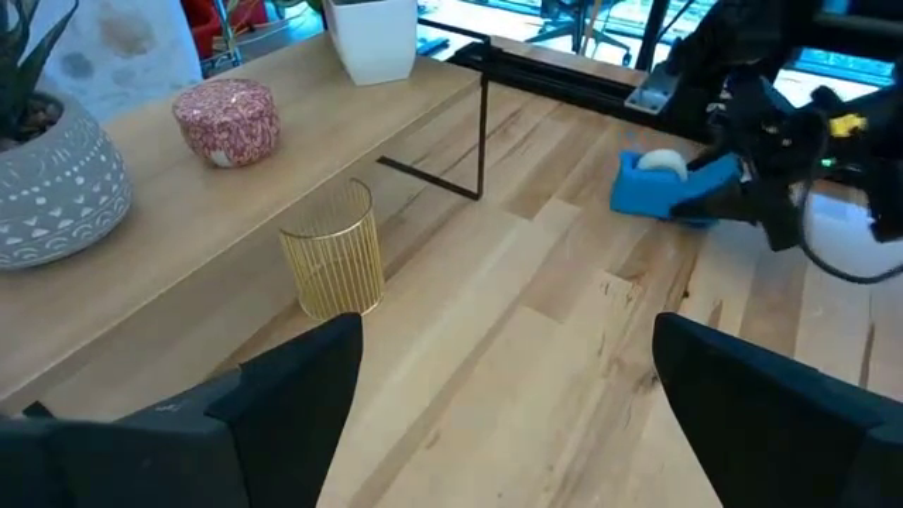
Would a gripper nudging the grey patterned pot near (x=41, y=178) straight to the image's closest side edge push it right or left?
left
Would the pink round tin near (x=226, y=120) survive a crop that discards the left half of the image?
no
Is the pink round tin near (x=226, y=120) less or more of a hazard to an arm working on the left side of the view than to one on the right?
more
